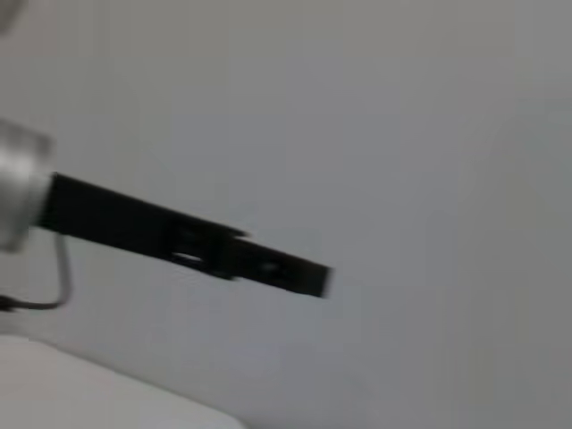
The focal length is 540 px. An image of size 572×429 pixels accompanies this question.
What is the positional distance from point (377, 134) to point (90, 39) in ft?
1.240

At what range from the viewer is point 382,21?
451mm

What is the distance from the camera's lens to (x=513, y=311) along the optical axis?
395mm

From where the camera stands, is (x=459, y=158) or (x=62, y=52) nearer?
(x=459, y=158)

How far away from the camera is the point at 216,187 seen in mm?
540

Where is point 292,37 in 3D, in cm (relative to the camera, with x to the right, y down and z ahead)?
(0.1, -16.2, 49.6)

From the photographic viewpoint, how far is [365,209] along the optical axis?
45.8cm

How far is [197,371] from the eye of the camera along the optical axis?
0.556 metres

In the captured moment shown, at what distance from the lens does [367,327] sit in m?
0.456

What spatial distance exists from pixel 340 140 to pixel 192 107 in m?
0.172

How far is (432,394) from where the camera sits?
428 millimetres

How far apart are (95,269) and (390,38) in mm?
419

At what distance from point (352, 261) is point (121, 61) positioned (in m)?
0.352

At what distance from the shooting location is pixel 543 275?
38.5cm

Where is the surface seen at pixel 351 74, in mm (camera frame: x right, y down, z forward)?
(51, -121, 466)

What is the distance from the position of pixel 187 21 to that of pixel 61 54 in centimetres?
19.7

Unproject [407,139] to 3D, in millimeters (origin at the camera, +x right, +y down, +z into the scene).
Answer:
(94, -62, 439)

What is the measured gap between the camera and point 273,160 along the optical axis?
0.506 meters

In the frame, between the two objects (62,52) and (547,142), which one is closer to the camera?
(547,142)

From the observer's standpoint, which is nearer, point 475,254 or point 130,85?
point 475,254

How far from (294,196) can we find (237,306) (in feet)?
0.411
